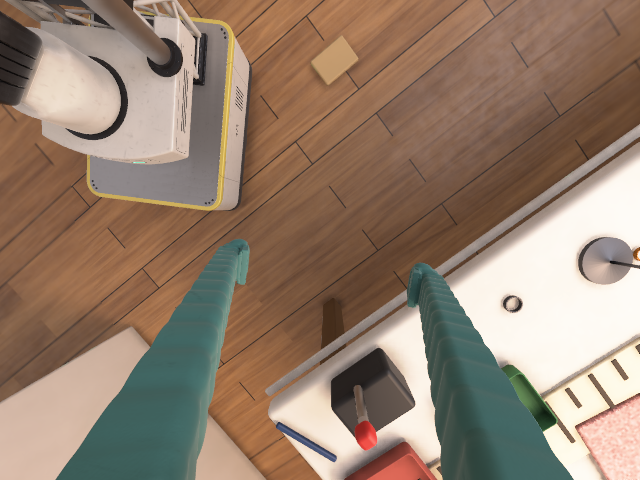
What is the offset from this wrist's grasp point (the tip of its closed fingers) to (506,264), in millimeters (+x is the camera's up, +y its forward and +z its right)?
(-11, 172, 348)

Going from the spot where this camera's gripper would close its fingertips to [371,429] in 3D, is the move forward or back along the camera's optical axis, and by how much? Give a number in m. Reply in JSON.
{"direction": "forward", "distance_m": 0.035}

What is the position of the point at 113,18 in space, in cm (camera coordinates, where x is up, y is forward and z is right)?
(41.9, 46.6, -39.1)

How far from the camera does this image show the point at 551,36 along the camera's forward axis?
3.494 feet

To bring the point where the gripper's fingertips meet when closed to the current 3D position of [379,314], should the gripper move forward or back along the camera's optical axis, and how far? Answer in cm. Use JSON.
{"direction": "forward", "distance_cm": 24.4}

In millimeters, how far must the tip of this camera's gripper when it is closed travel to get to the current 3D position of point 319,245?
908

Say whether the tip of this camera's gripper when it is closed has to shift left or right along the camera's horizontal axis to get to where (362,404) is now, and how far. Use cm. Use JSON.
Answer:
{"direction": "right", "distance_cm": 5.6}

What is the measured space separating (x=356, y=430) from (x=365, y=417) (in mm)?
27

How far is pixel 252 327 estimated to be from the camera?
1271 mm

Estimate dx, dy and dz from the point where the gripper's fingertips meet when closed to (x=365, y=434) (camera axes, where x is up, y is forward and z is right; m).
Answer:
(-0.223, 0.028, 0.051)

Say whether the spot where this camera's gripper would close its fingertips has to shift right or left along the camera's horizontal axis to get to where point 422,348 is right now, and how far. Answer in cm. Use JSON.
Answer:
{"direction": "right", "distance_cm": 19.8}

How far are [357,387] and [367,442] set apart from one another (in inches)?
3.76

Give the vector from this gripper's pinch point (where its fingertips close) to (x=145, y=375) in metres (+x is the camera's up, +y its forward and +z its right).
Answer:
(-0.003, -0.229, -0.061)

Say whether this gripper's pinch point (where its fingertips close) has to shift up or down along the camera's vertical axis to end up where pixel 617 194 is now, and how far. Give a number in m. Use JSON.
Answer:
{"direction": "up", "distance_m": 0.119}

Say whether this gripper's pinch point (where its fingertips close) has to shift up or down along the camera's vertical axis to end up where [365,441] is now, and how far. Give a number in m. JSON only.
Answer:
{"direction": "down", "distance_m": 0.232}

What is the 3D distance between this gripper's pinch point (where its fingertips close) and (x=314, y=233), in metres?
0.91

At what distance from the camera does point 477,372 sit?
0.309 feet

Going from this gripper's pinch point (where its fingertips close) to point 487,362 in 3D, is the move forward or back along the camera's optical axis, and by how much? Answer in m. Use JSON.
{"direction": "back", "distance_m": 0.197}

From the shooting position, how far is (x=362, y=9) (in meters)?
1.08
